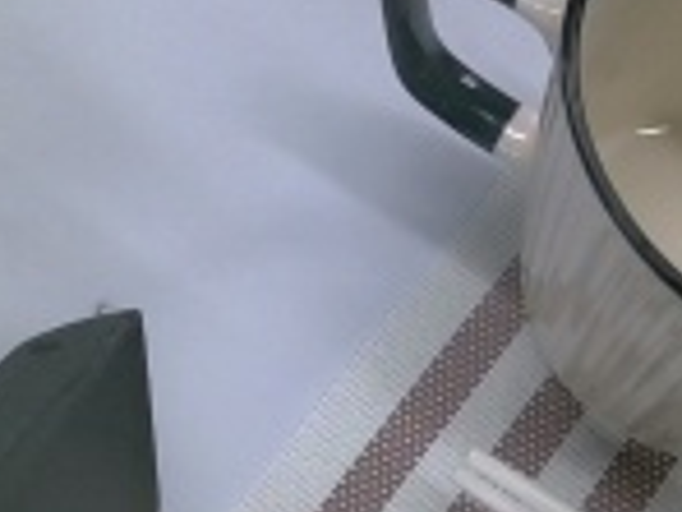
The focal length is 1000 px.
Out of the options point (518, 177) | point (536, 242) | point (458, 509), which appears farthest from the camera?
point (518, 177)

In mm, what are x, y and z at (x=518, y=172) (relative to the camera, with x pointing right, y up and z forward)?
(39, 18, 219)

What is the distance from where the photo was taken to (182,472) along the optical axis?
8.85 inches

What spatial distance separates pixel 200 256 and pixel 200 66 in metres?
0.051

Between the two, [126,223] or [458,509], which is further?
[126,223]

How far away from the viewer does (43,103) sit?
10.20 inches

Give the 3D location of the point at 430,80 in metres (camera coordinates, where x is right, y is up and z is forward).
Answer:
(0.020, 0.037, 0.213)

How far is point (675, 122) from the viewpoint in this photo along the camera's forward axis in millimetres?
238

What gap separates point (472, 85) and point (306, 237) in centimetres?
5.4

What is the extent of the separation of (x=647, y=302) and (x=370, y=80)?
0.129 metres

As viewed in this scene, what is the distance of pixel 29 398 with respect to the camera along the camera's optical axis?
79 millimetres

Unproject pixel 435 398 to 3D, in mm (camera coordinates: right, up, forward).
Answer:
(22, -32, 223)

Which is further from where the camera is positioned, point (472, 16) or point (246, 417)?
point (472, 16)

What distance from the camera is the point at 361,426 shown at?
22.3 cm

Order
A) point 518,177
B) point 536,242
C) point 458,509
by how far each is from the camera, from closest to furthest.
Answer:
point 536,242
point 458,509
point 518,177

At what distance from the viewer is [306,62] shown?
0.256 metres

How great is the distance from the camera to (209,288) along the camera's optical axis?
0.239 metres

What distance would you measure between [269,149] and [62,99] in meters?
0.055

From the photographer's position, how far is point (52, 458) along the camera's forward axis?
0.250 feet

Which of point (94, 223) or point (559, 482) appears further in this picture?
point (94, 223)

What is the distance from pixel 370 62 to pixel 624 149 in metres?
0.067

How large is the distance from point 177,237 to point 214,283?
0.049 ft

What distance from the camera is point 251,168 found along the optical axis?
248 millimetres
